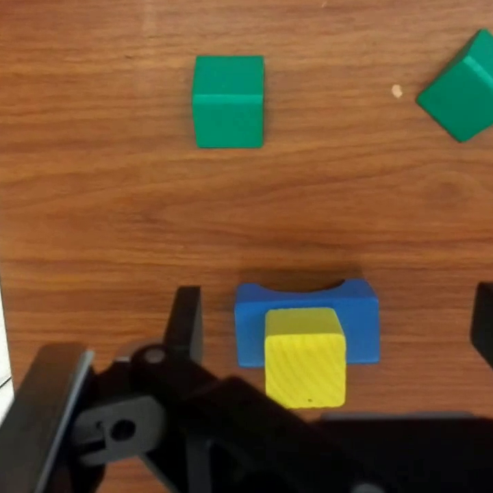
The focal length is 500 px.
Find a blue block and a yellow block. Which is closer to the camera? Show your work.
Blue block: pixel (350, 298), depth ~ 20.7 cm
Yellow block: pixel (305, 341), depth ~ 17.7 cm
Depths: 17.7 < 20.7
Closer to the camera: yellow block
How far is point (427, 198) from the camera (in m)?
0.228
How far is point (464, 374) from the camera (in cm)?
24.5
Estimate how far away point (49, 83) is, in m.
0.222
